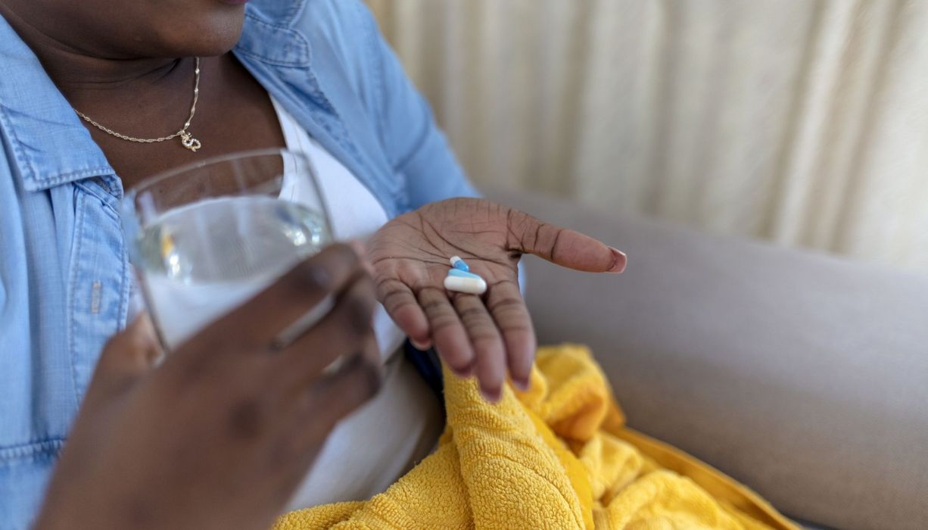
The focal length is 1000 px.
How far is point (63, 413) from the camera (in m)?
0.565
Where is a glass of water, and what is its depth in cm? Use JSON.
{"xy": [221, 235], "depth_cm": 44.2}
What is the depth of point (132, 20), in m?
0.582
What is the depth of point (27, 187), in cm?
58.3
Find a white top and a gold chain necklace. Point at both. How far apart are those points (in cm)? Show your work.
White top: pixel (403, 389), depth ≈ 69.6 cm
Gold chain necklace: pixel (180, 132), depth ≈ 66.9 cm
Difference across the image ≈ 22.9 cm
Depth difference = 69.6 − 66.9 = 2.7 cm
Distance = √(difference across the image² + depth difference²) = √(22.9² + 2.7²) = 23.1 cm
